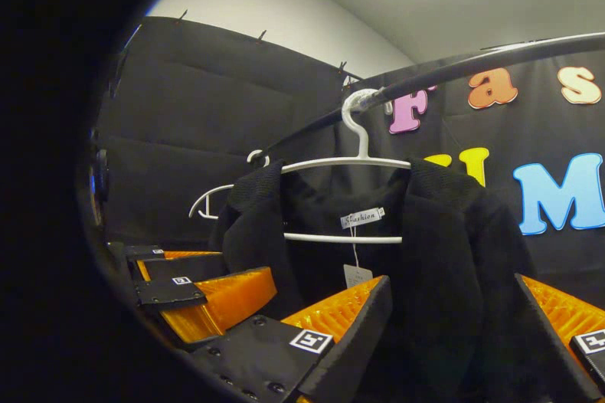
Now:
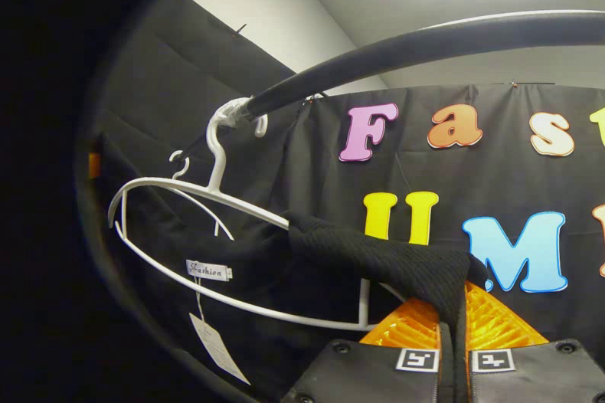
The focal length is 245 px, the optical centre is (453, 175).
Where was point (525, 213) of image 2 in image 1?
[567, 156]
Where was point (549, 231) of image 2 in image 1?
[590, 171]
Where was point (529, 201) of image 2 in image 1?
[568, 146]
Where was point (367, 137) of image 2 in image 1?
[413, 108]
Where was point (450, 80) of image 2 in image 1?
[473, 45]
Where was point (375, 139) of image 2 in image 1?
[420, 109]
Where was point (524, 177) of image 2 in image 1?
[560, 125]
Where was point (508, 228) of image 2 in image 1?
[553, 172]
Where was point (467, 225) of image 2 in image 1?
[517, 173]
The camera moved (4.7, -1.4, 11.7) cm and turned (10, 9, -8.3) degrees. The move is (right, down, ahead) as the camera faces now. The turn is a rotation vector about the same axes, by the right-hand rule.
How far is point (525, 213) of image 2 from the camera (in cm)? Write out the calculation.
Match in image 1: (567, 156)
Lens distortion: too large to triangulate
Estimated depth ≈ 78.8 cm
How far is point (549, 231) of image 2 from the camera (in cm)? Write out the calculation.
Match in image 1: (590, 171)
Lens distortion: too large to triangulate
Estimated depth ≈ 74.1 cm
